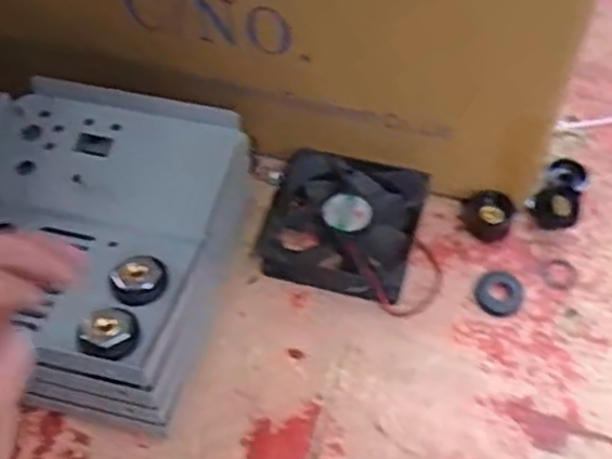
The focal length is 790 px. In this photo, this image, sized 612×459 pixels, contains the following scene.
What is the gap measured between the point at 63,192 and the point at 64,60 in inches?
5.88

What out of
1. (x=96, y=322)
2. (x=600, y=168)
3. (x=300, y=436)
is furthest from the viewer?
(x=600, y=168)

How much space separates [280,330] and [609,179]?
0.259 meters

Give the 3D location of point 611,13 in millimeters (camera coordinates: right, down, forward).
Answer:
(253, -179, 646)

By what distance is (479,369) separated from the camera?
476mm

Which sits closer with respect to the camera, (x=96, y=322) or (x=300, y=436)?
(x=96, y=322)

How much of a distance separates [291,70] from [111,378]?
0.718 feet

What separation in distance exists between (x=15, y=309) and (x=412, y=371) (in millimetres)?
256

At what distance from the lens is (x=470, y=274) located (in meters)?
0.516

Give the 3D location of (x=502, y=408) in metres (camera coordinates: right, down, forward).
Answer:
(0.115, 0.105, 0.459)

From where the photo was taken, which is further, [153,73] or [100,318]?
[153,73]

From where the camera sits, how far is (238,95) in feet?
1.759

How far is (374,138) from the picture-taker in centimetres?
52.2

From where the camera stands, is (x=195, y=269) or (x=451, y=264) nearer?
(x=195, y=269)

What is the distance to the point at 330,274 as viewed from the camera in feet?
1.663

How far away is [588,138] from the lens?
578 mm

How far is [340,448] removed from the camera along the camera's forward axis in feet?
1.488

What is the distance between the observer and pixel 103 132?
507 mm

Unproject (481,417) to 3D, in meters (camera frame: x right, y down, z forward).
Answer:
(0.102, 0.109, 0.456)

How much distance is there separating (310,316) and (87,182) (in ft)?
0.529

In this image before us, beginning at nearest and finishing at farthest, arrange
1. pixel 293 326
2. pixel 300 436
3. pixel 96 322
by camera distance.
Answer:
pixel 96 322
pixel 300 436
pixel 293 326

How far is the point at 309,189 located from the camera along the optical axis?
541mm

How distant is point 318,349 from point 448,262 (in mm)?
105
